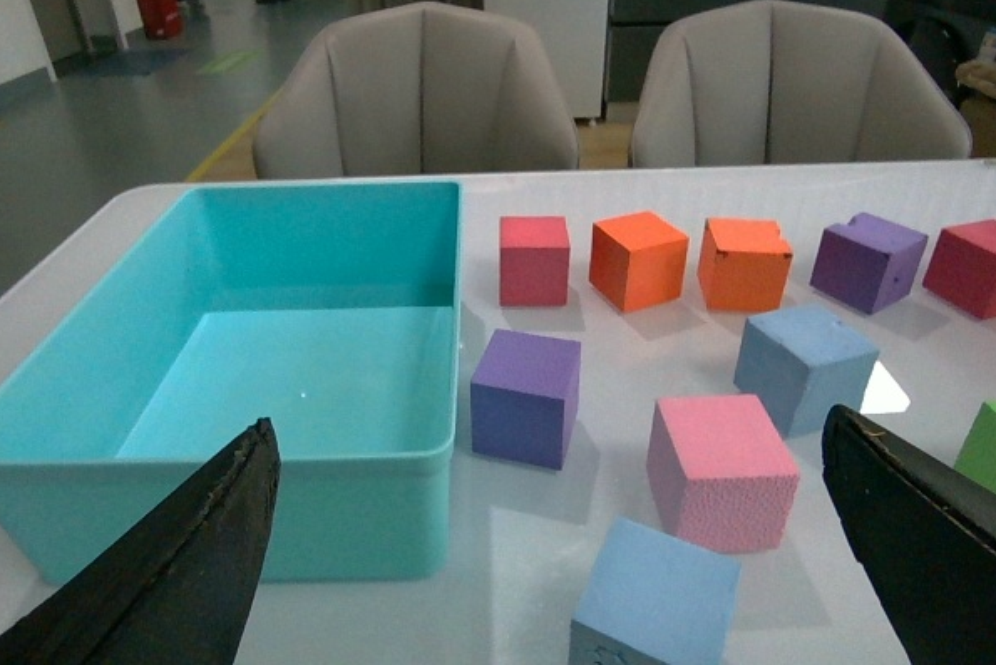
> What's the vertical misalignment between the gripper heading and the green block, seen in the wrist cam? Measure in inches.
8.4 inches down.
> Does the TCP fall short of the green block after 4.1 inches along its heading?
Yes.
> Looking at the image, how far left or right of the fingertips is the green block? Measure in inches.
11.4 inches to the right.
